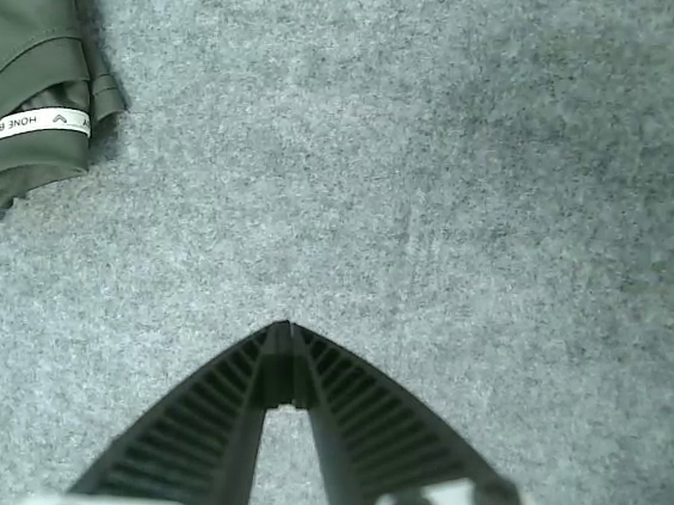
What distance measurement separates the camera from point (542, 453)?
0.835 feet

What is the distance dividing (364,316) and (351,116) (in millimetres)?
95

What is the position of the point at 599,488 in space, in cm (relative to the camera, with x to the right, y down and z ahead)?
(12.0, 10.8, 25.2)

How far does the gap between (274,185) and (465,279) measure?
0.101 metres

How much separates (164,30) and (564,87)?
186 millimetres

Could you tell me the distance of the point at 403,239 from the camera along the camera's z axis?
0.254 metres

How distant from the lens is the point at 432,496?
7.6 cm

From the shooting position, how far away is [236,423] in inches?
3.78

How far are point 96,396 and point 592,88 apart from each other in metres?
0.283

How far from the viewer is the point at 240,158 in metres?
0.259

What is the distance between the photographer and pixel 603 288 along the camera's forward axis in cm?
24.7

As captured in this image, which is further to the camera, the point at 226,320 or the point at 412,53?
the point at 226,320

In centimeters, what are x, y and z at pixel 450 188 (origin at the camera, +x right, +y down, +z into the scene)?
(5.2, -3.0, 24.9)

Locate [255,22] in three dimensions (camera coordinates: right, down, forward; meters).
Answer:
(-0.038, -0.108, 0.250)

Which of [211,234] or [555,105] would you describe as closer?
[555,105]

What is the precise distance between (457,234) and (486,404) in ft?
0.264

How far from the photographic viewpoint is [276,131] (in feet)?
0.837

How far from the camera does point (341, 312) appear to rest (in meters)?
0.262

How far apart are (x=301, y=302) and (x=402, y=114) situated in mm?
101

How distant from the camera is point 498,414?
0.839 ft

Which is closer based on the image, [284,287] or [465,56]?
[465,56]
